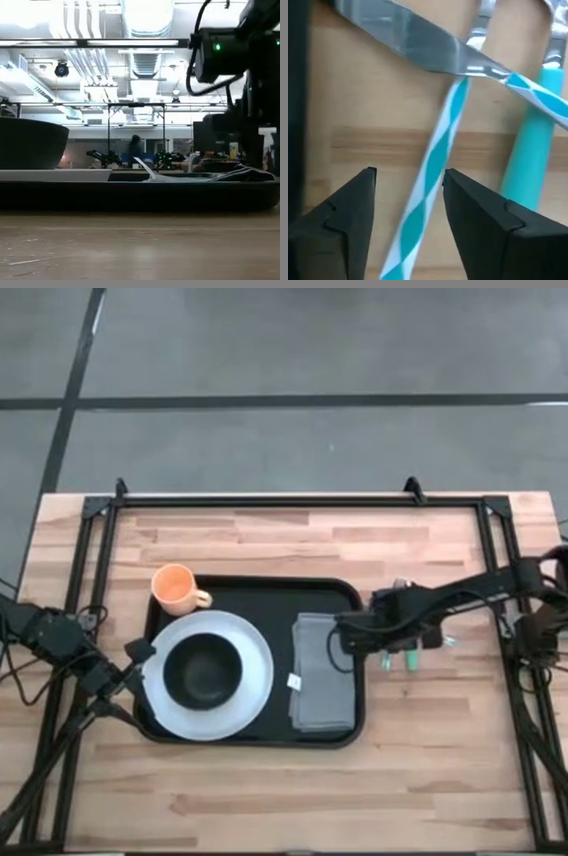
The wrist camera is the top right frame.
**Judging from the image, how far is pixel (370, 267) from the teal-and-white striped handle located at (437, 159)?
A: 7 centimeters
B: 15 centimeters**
A: 7 centimeters

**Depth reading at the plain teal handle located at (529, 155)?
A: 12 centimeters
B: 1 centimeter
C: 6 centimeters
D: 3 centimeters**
A: 12 centimeters

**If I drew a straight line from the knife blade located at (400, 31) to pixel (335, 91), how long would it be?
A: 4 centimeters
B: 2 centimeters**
A: 4 centimeters

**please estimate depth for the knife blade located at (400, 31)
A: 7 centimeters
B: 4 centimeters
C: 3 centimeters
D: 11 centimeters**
D: 11 centimeters

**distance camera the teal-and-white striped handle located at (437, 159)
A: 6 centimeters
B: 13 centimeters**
B: 13 centimeters

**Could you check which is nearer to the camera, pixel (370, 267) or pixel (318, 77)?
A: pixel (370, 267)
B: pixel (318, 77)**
B: pixel (318, 77)

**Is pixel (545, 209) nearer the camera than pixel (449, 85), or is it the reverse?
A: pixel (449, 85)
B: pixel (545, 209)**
A: pixel (449, 85)

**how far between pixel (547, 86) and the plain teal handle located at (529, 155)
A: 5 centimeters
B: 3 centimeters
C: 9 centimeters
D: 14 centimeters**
B: 3 centimeters

